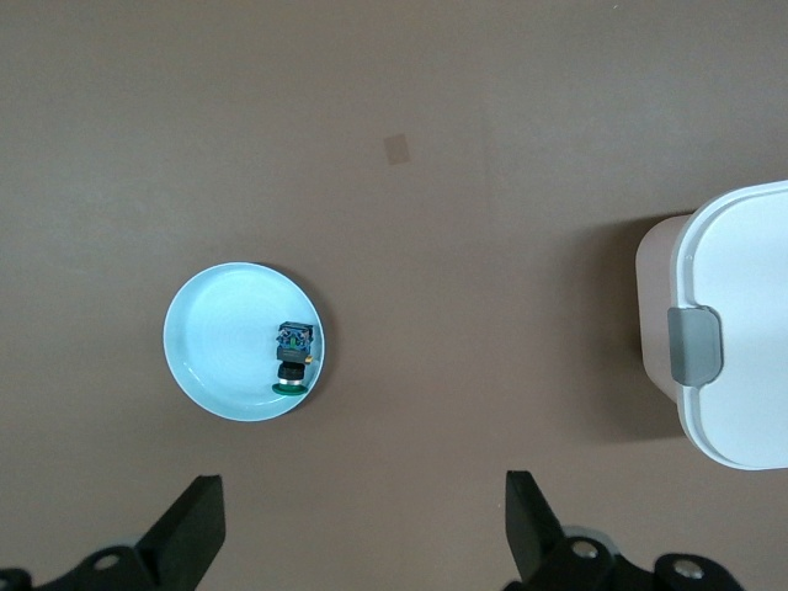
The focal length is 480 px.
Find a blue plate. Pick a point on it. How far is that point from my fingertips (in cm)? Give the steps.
Where the fingertips would meet: pixel (367, 481), depth ~ 16.4 cm
Blue plate: pixel (223, 320), depth ~ 54.9 cm
Forward = object depth - fingertip depth = 54.9 - 16.4 = 38.5 cm
Right of the fingertips ~ -19.1 cm
Down from the fingertips ~ -3.9 cm
Distance = sqrt(forward**2 + right**2 + down**2) = sqrt(38.5**2 + (-19.1)**2 + (-3.9)**2) = 43.2 cm
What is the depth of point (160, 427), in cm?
57.7
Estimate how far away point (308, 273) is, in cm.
53.9
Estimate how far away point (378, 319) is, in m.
0.54
